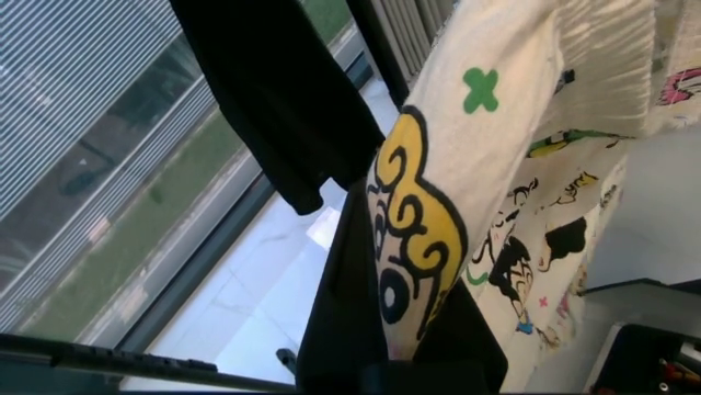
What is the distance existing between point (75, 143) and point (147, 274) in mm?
607

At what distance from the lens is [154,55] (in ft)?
3.710

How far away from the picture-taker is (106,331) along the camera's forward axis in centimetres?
144.9

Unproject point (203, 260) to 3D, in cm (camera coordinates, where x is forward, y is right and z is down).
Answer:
(153.1, -61.5, 25.9)

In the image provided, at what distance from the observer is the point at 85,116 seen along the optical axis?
3.562 feet

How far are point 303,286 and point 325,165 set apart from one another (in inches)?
31.70

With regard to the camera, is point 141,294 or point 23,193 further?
point 141,294

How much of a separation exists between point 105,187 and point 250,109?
3.316ft

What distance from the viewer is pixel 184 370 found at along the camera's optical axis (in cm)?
59.1

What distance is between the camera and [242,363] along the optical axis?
1.271 m

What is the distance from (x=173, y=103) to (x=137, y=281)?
0.743m

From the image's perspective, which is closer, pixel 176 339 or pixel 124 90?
pixel 124 90

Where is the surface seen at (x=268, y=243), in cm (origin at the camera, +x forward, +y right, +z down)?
(145.8, -31.6, 17.5)

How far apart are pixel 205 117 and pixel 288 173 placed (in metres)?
0.933

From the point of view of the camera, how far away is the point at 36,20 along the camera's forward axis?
3.041ft

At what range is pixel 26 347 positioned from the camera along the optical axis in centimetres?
46.2

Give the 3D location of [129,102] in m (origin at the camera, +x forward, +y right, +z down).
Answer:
(1.144, -0.699, -0.317)

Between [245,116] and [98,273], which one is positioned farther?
[98,273]

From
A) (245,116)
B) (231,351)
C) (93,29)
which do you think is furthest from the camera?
(231,351)

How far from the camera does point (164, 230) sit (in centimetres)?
142.7

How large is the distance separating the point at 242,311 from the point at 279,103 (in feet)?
3.533

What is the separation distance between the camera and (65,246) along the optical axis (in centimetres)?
120.9

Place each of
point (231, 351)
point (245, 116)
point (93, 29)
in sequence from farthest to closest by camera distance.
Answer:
1. point (231, 351)
2. point (93, 29)
3. point (245, 116)
